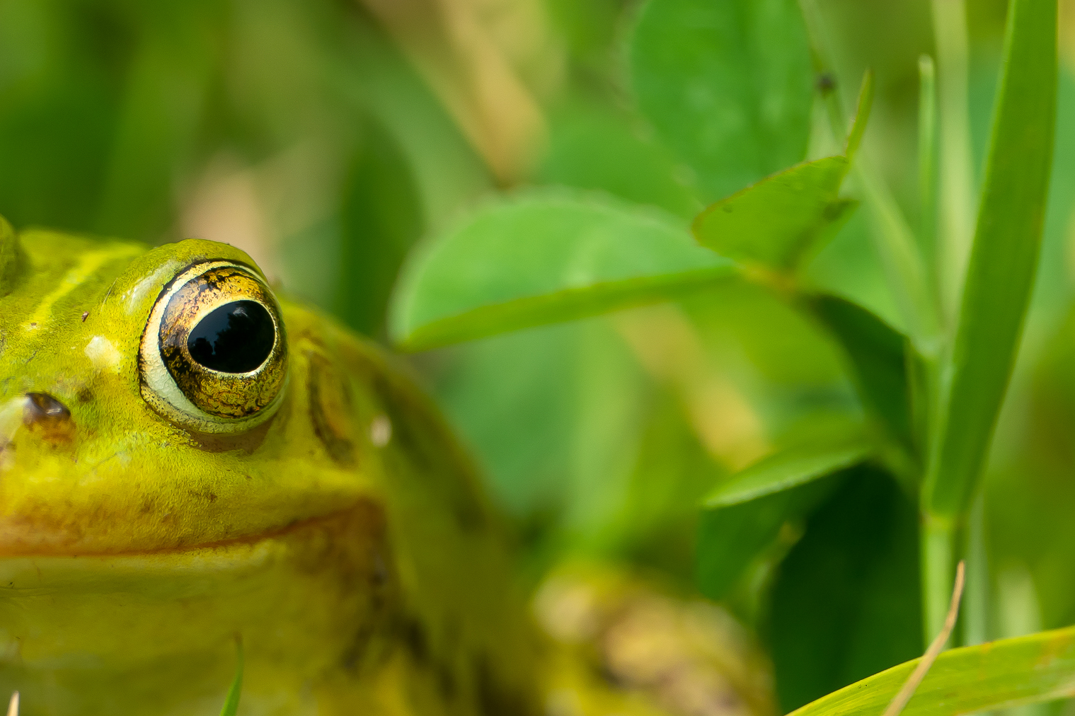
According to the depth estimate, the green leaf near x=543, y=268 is 0.11 meters from the camera.
